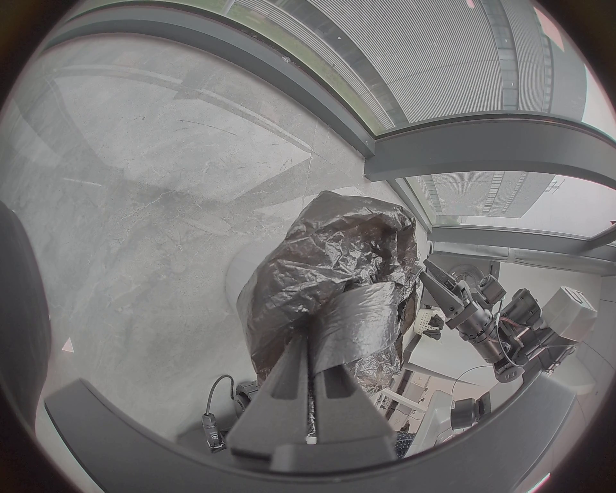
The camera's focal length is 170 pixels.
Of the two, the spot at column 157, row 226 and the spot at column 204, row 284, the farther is the spot at column 204, row 284.
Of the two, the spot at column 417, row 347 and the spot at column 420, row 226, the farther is the spot at column 417, row 347.
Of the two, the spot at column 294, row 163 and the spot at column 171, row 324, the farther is the spot at column 294, row 163.
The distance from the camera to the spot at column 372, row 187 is 22.7 inches.
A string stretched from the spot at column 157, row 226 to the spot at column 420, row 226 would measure 61.6 inches.
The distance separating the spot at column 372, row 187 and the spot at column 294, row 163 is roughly 13.9 inches.
